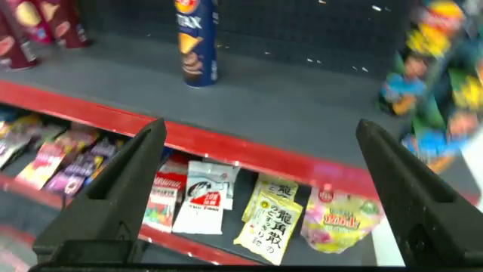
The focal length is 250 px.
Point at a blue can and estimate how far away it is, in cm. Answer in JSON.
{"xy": [197, 14], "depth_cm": 39.0}
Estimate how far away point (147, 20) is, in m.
0.653
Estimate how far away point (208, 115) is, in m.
0.412
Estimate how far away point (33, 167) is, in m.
0.830
